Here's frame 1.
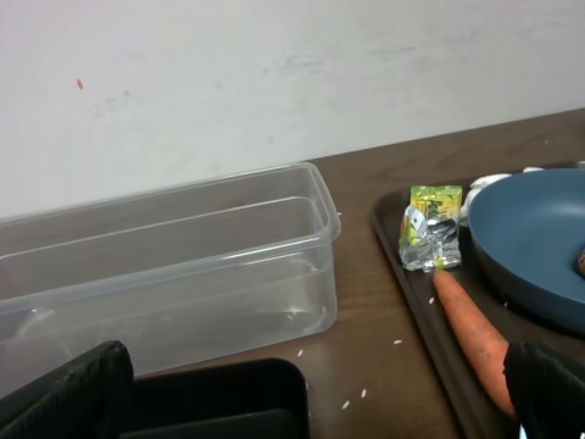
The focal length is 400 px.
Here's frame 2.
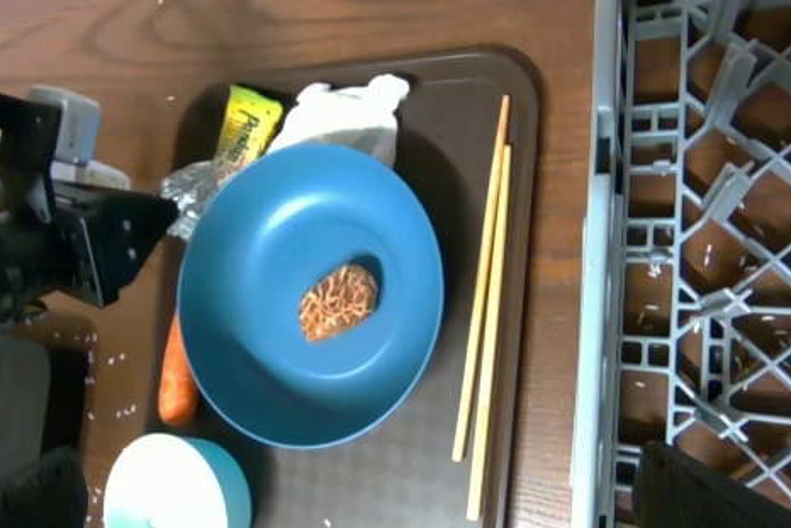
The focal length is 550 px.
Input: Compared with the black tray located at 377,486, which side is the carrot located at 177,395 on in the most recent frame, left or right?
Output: left
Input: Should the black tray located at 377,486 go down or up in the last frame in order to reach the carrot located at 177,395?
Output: up
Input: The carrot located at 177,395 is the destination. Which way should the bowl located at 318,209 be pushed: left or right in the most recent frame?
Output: left
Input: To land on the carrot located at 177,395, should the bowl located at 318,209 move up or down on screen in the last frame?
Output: down
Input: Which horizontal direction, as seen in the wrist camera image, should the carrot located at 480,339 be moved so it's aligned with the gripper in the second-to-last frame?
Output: left
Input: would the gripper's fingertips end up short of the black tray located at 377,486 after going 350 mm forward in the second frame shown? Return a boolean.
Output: false
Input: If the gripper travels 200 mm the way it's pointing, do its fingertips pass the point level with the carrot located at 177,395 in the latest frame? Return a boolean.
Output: false
